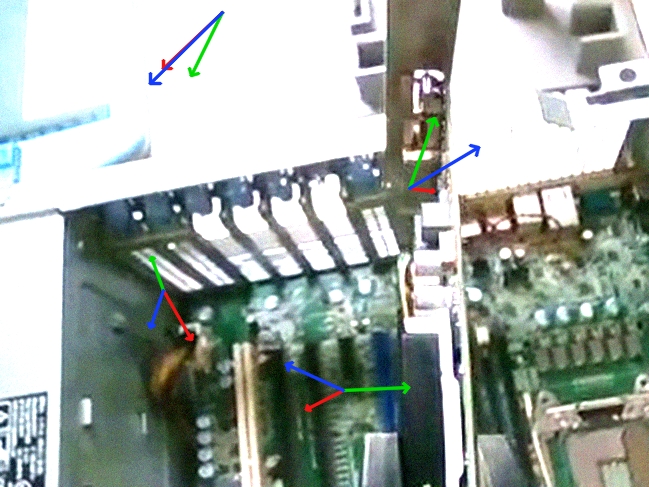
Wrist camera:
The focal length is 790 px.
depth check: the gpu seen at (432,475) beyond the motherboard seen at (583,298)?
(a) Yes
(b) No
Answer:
(b)
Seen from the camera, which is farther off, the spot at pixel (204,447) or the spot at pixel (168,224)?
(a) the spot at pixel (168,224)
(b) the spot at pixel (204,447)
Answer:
(b)
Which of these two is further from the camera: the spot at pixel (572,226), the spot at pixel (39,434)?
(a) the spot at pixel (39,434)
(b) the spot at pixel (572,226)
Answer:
(b)
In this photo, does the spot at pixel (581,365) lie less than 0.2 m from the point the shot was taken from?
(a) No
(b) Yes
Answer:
(a)
